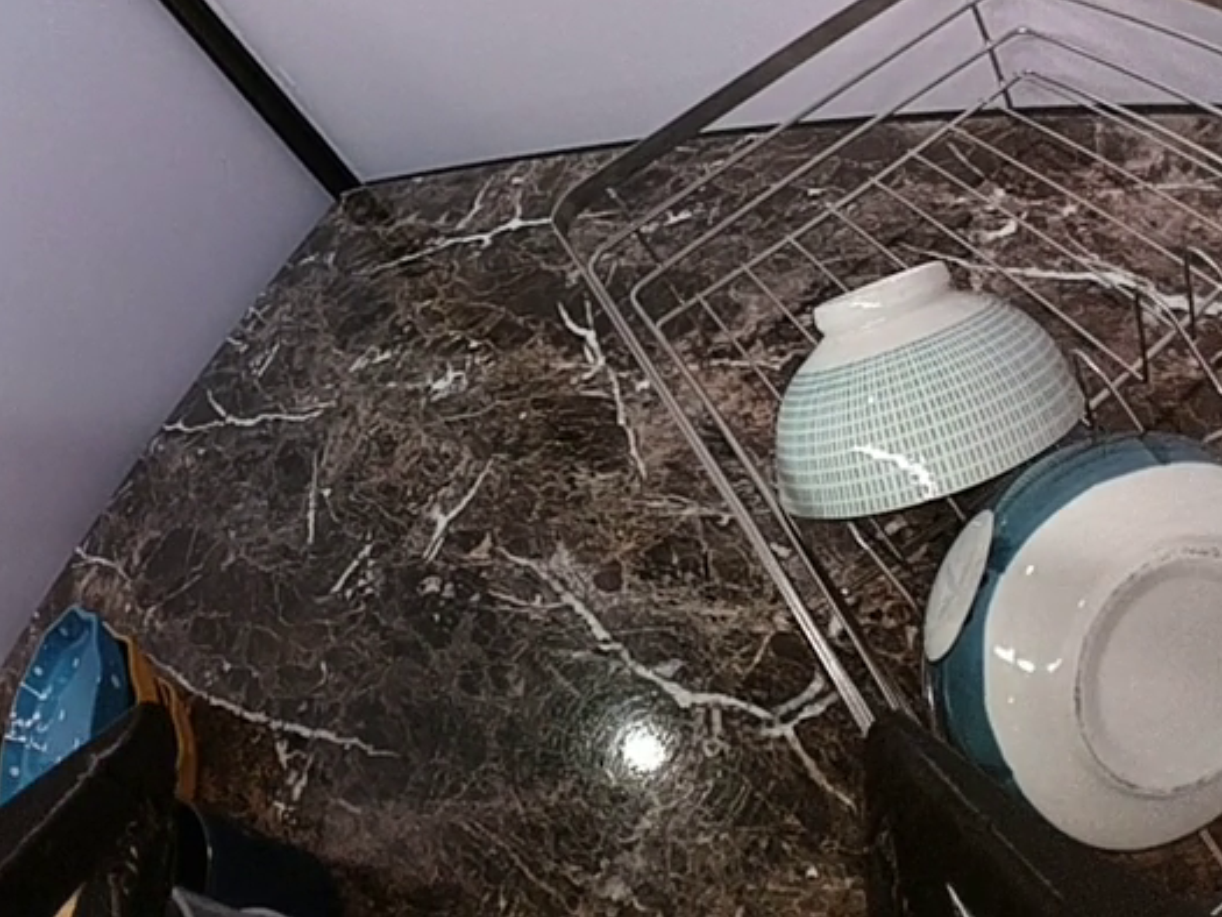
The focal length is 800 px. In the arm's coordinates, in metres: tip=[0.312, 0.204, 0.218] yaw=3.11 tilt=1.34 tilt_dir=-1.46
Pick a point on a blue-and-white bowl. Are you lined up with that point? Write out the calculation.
Blue-and-white bowl: at (1104, 617)
Where the gripper would land if lowered vertically: (839, 911)
Gap right in the picture ≈ 0.092 m
Gap up in the picture ≈ 0.028 m
Picture right, in the arm's axes = (cos(yaw), sin(yaw)) = (cos(3.11), sin(3.11)) = (-1.000, 0.032)
Picture up, in the arm's axes = (-sin(yaw), cos(yaw)) = (-0.032, -1.000)
Move = gap right * picture right + gap up * picture up = 0.092 * (-1.000, 0.032) + 0.028 * (-0.032, -1.000) = (-0.093, -0.025) m
Target = tip + move = (0.312, 0.204) + (-0.093, -0.025) = (0.219, 0.179) m
Distance to move = sqrt((-0.093)^2 + (-0.025)^2) = 0.096 m
Lined up (within 0.02 m)? 0.096 >= 0.02, so no
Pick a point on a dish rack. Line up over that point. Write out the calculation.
Dish rack: at (1032, 140)
Where the gripper would land if lowered vertically: (839, 911)
Gap right in the picture ≈ 0.223 m
Gap up in the picture ≈ 0.334 m
Picture right, in the arm's axes = (cos(yaw), sin(yaw)) = (cos(3.11), sin(3.11)) = (-1.000, 0.032)
Picture up, in the arm's axes = (-sin(yaw), cos(yaw)) = (-0.032, -1.000)
Move = gap right * picture right + gap up * picture up = 0.223 * (-1.000, 0.032) + 0.334 * (-0.032, -1.000) = (-0.234, -0.327) m
Target = tip + move = (0.312, 0.204) + (-0.234, -0.327) = (0.078, -0.123) m
Distance to move = sqrt((-0.234)^2 + (-0.327)^2) = 0.402 m
Lined up before moving (within 0.02 m)? 0.402 >= 0.02, so no
